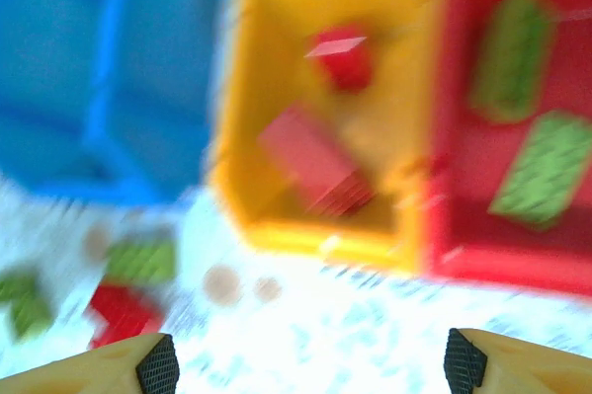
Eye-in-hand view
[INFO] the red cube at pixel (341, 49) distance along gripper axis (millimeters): 193
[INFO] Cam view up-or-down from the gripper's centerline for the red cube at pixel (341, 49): up
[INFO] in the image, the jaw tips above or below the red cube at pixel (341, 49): below
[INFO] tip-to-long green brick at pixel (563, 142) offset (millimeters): right by 146, up by 11, forward by 141
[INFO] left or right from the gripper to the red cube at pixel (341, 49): right
